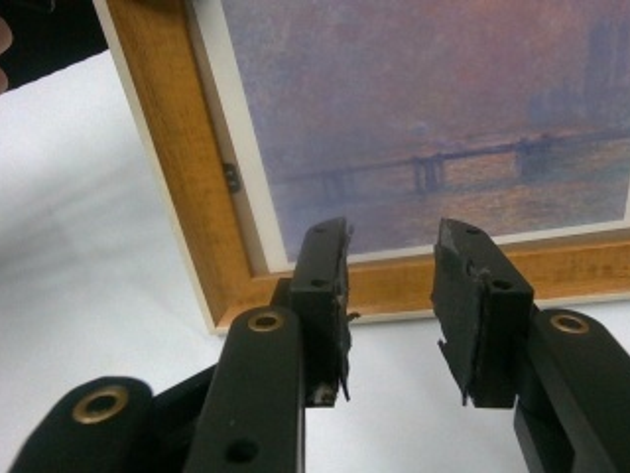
Query: Work out how far the bridge located at x=481, y=152 is from the camera's viewpoint. Give it in inches. Tell me briefly.
Result: Around 7 inches.
Query: Work out how far the spot at pixel x=268, y=186 is from the camera's viewpoint. Give it in inches. Tell me briefly.
Result: Around 8 inches.
Query: Work out how far the spot at pixel x=75, y=184 is from the camera's viewpoint. Give it in inches. Tell me briefly.
Result: Around 14 inches.
Query: Work out how far the spot at pixel x=205, y=213 is from the camera's viewpoint. Give it in inches. Tell me briefly.
Result: Around 8 inches.
Query: Work out how far the spot at pixel x=359, y=316 is from the camera's viewpoint. Give it in inches. Tell me briefly.
Result: Around 9 inches.
